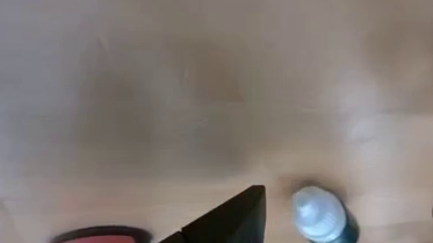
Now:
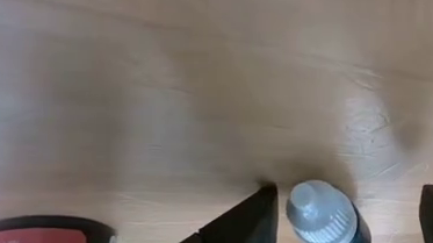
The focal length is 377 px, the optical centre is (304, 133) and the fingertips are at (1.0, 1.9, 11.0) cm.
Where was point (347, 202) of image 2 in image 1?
[337, 201]
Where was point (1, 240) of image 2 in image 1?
out of view
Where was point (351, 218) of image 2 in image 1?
[340, 212]
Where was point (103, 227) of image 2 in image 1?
[145, 233]
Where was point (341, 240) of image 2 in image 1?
[334, 231]
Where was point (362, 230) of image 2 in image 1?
[351, 222]
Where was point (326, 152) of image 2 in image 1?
[319, 166]
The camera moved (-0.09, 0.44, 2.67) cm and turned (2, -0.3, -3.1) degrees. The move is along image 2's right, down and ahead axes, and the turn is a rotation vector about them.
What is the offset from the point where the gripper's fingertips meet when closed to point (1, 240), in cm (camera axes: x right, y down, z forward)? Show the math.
Match in image 1: out of view, so can't triangulate
Depth ≈ 9.4 cm
Right of the camera = (x - centre x) * depth / focal length = (1 - 304) * 9.4 / 377 = -7.6 cm
Down from the camera = (y - centre y) * depth / focal length = (240 - 133) * 9.4 / 377 = 2.7 cm
Offset = (right, down, depth) - fingertips = (-7.6, 2.7, 9.4) - (1.0, 1.9, 11.0) = (-8.6, 0.8, -1.6) cm
Would the fingertips close on that exact spot? no
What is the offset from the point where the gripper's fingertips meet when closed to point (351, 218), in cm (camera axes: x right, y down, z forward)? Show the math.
Match in image 1: (340, 212)
Lens distortion: small
Corrected for the turn = (340, 212) rotated by (-2, 0.3, 3.1) degrees = (338, 228)
Disparity in x = 338 - 351 = -13 px
Pixels from centre = 338 - 304 = 34 px
Depth = (focal length * move right - pixels from centre * move ahead) / disparity = (377 * (-0.09) - 34 * 2.67) / (-13) = (-33.93 - 90.78) / (-13) = -124.71 / (-13) = 9.6 cm
Right of the camera = (x - centre x) * depth / focal length = (351 - 304) * 9.6 / 377 = 1.2 cm
Down from the camera = (y - centre y) * depth / focal length = (218 - 133) * 9.6 / 377 = 2.2 cm
Offset = (right, down, depth) - fingertips = (1.2, 2.2, 9.6) - (1.0, 1.9, 11.0) = (0.2, 0.3, -1.4) cm
Would the fingertips close on that exact spot? yes
